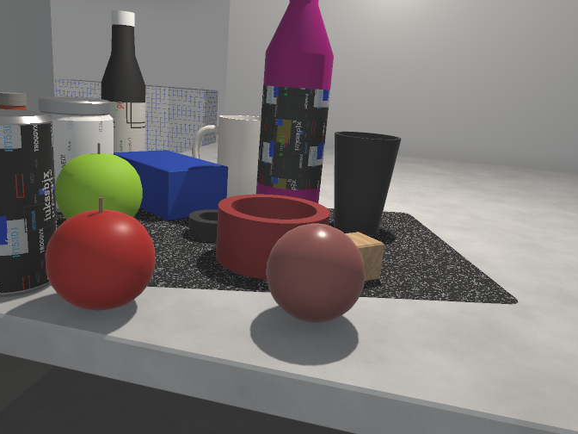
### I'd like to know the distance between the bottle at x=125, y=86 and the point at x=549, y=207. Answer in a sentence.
My estimate is 64.4 cm.

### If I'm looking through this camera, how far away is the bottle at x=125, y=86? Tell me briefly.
Somewhere near 63.1 cm.

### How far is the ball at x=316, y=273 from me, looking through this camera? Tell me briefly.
29.4 cm, roughly.

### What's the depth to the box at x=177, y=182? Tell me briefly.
Close to 51.9 cm.

